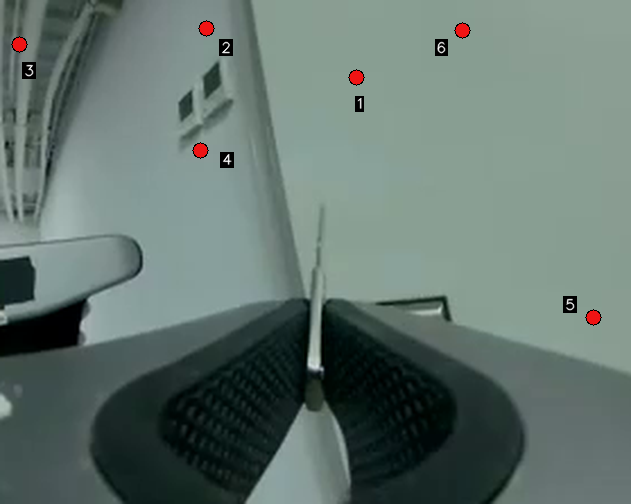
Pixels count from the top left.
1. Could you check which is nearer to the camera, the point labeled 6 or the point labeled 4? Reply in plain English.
It looks like the point labeled 6 is nearer.
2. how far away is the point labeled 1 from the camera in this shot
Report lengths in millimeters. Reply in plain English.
About 231 millimeters from the camera.
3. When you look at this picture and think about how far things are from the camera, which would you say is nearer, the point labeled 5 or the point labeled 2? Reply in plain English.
Looks like the point labeled 5.
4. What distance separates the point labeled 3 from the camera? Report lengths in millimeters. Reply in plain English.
Depth: 1013 millimeters.
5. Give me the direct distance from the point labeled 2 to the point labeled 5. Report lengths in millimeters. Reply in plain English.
Just about 663 millimeters.
